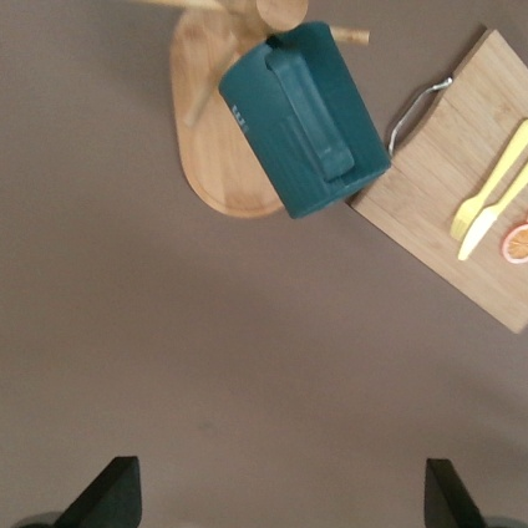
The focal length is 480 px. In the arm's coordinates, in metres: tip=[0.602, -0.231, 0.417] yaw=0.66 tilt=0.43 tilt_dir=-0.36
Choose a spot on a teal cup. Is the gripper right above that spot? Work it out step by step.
Teal cup: pixel (290, 94)
Going straight down, the gripper lands at: (212, 200)
Offset right in the picture ≈ 0.040 m
Offset up in the picture ≈ 0.116 m
Picture right, in the arm's axes = (cos(yaw), sin(yaw)) = (cos(0.66), sin(0.66)) = (0.790, 0.613)
Picture up, in the arm's axes = (-sin(yaw), cos(yaw)) = (-0.613, 0.790)
Move = offset right * picture right + offset up * picture up = 0.040 * (0.790, 0.613) + 0.116 * (-0.613, 0.790) = (-0.040, 0.116) m
Target = tip + move = (0.602, -0.231) + (-0.040, 0.116) = (0.562, -0.115) m
Distance to move = sqrt((-0.040)^2 + 0.116^2) = 0.123 m
Lined up (within 0.02 m)? 0.123 >= 0.02, so no
